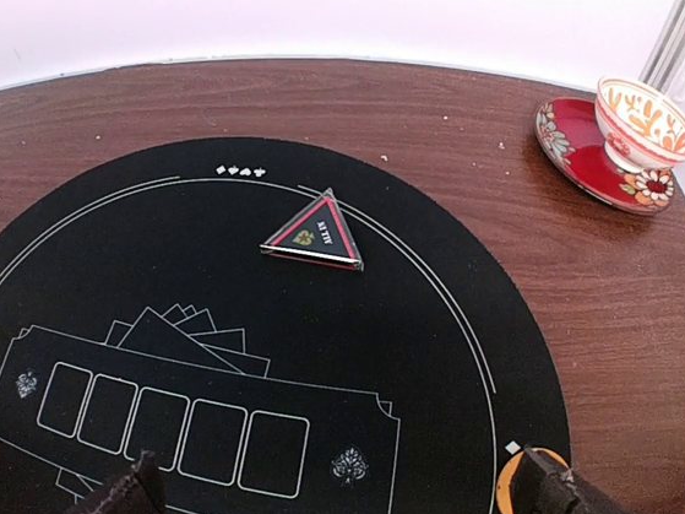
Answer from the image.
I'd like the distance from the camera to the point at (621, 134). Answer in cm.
About 29.0 centimeters.

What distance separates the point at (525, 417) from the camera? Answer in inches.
About 8.6 inches.

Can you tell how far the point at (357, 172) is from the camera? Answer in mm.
About 322 millimeters.

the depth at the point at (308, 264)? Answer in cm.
About 27.4 centimeters.

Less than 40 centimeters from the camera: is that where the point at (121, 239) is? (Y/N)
Y.

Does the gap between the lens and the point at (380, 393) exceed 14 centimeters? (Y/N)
Y.

